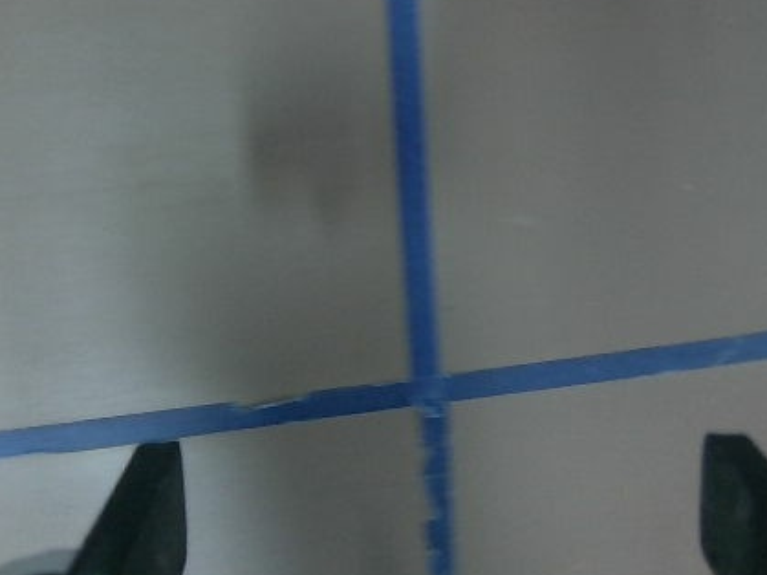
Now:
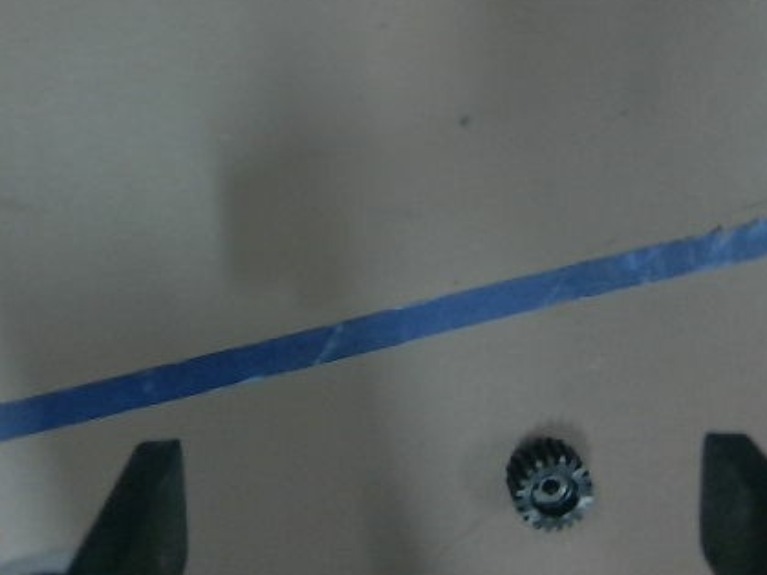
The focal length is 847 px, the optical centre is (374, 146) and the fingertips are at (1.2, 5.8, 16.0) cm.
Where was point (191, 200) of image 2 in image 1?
[646, 238]
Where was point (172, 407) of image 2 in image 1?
[601, 386]
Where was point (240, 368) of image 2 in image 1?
[661, 362]
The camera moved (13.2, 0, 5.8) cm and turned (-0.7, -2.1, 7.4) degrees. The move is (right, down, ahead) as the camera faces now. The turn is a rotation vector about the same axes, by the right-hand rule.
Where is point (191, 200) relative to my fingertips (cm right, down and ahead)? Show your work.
In image 1: (646, 238)
Lens distortion: small
Corrected for the turn = (646, 238) rotated by (0.7, 2.1, -7.4) degrees = (689, 190)
Parallax in x = 689 - 191 = 498 px
Pixels from centre = 689 - 374 = 315 px
Depth = (focal length * move right - pixels from centre * move ahead) / parallax = (847 * 13.2 - 315 * 5.8) / 498 = (11180.4 - 1827) / 498 = 9353.4 / 498 = 18.8 cm
Right of the camera = (x - centre x) * depth / focal length = (191 - 374) * 18.8 / 847 = -4.1 cm
Down from the camera = (y - centre y) * depth / focal length = (200 - 146) * 18.8 / 847 = 1.2 cm
From the fingertips = (right, down, depth) - fingertips = (-4.1, 1.2, 18.8) - (1.2, 5.8, 16.0) = (-5.3, -4.6, 2.8) cm
Between the fingers? no
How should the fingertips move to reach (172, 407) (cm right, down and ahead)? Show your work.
In image 1: (601, 386)
Lens distortion: small
Corrected for the turn = (601, 386) rotated by (0.7, 2.1, -7.4) degrees = (662, 344)
Parallax in x = 662 - 172 = 490 px
Pixels from centre = 662 - 374 = 288 px
Depth = (focal length * move right - pixels from centre * move ahead) / parallax = (847 * 13.2 - 288 * 5.8) / 490 = (11180.4 - 1670.4) / 490 = 9510 / 490 = 19.4 cm
Right of the camera = (x - centre x) * depth / focal length = (172 - 374) * 19.4 / 847 = -4.6 cm
Down from the camera = (y - centre y) * depth / focal length = (407 - 146) * 19.4 / 847 = 6.0 cm
From the fingertips = (right, down, depth) - fingertips = (-4.6, 6.0, 19.4) - (1.2, 5.8, 16.0) = (-5.8, 0.2, 3.4) cm
Between the fingers? no
